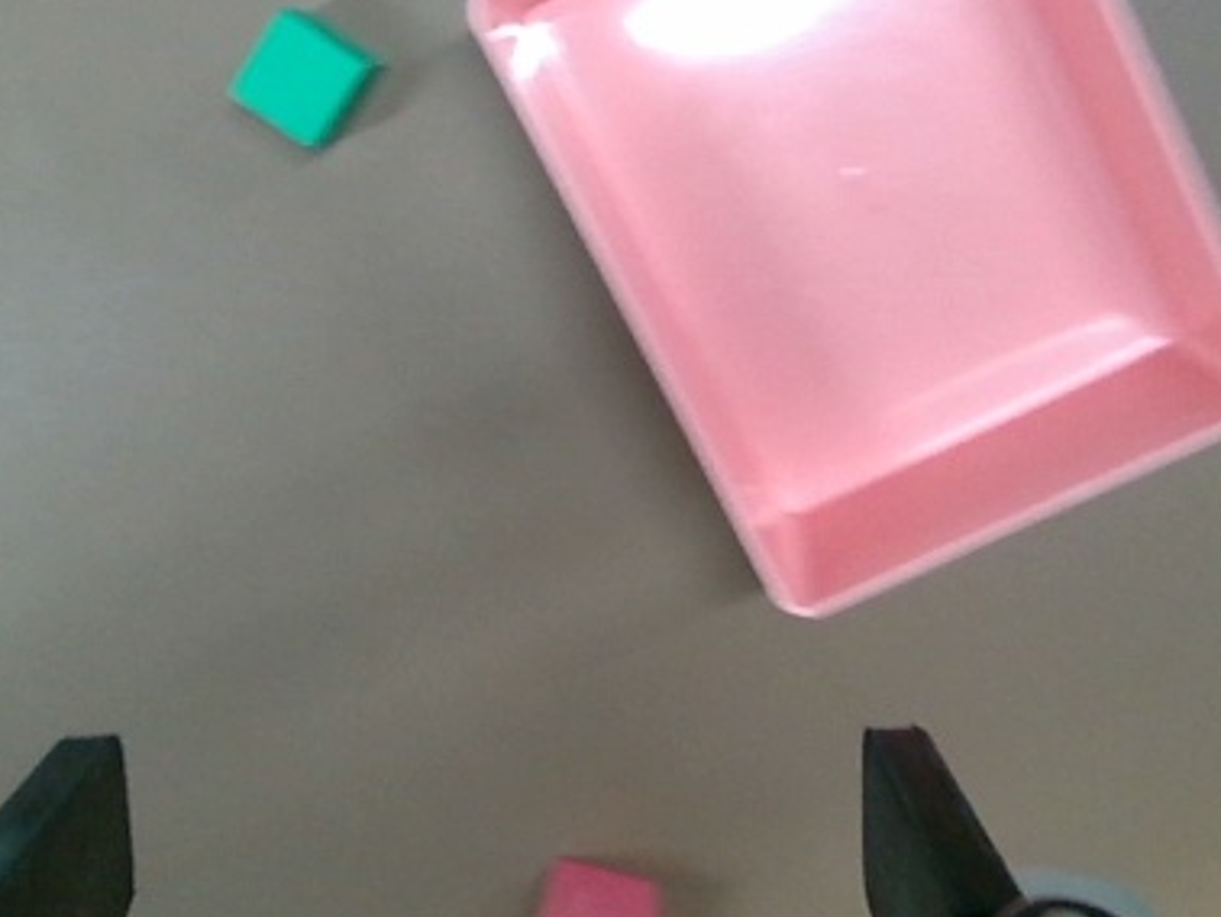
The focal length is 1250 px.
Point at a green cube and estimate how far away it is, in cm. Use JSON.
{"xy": [302, 79], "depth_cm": 59.7}
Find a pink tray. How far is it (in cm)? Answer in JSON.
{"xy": [834, 85], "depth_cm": 62.0}
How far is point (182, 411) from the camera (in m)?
0.686
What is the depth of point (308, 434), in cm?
68.3
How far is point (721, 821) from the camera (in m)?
0.707
